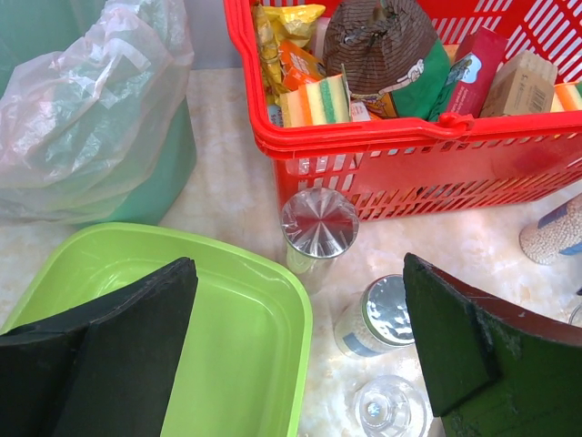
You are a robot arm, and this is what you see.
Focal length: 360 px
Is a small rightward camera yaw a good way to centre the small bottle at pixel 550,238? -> yes
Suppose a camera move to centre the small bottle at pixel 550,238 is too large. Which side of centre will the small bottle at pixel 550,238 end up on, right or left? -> left
